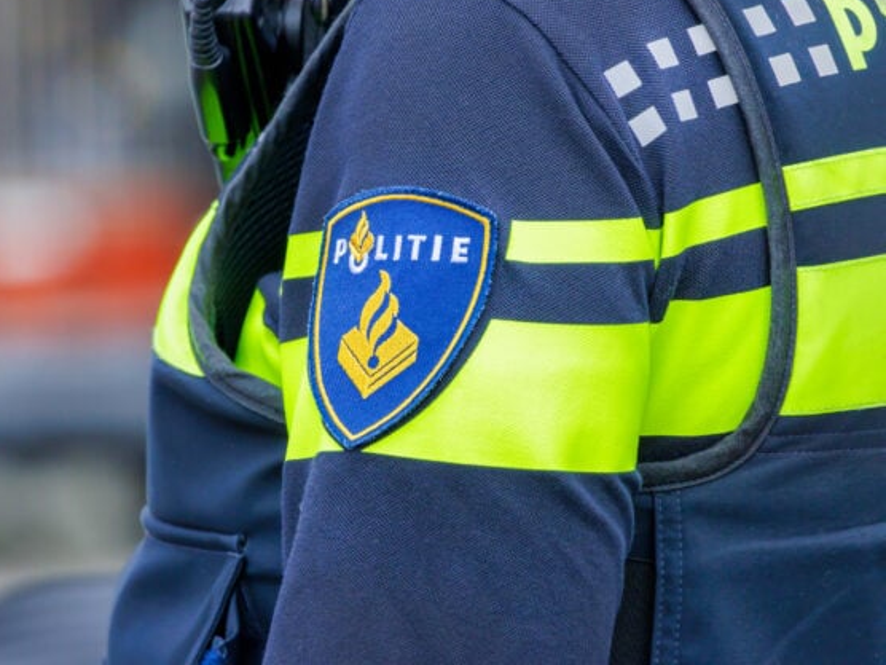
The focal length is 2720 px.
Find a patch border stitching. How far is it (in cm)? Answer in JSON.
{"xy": [454, 340], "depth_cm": 99.2}
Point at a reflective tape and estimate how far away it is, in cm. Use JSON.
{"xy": [513, 404], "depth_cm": 98.5}
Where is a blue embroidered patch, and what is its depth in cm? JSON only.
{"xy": [392, 303], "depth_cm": 100.6}
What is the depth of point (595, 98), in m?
1.02
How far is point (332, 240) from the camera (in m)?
1.03
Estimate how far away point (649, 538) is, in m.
1.04
